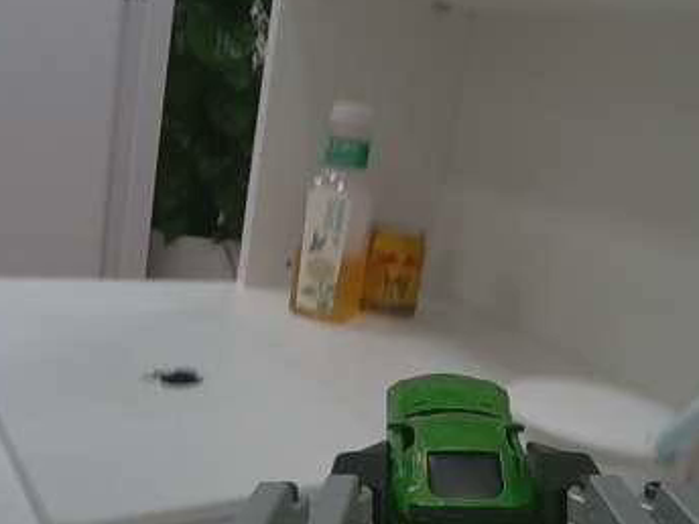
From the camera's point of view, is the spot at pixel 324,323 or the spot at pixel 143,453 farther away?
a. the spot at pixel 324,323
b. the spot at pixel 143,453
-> a.
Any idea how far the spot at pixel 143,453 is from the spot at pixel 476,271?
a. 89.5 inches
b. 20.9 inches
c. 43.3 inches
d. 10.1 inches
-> b.
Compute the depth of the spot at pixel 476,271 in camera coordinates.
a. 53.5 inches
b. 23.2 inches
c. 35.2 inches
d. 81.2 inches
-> c.
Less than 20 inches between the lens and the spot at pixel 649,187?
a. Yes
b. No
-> b.
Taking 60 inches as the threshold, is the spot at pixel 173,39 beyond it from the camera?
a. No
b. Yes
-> b.
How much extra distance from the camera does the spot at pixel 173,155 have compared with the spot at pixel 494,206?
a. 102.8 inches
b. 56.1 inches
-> b.
